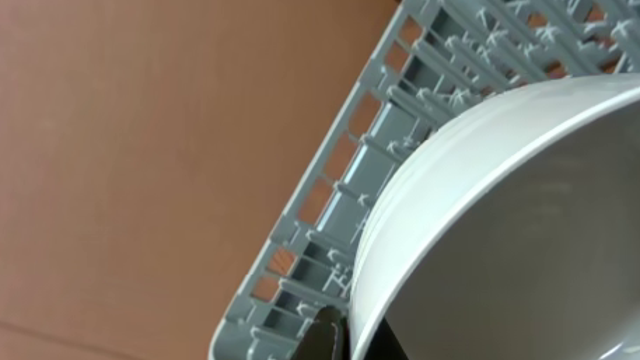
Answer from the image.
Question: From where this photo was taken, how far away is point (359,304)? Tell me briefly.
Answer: Point (359,304) sits 8.4 centimeters from the camera.

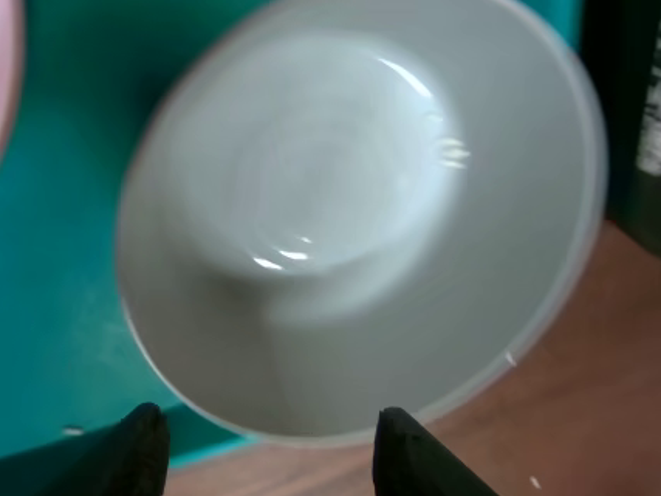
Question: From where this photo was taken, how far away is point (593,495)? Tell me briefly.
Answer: Point (593,495) sits 30.3 centimeters from the camera.

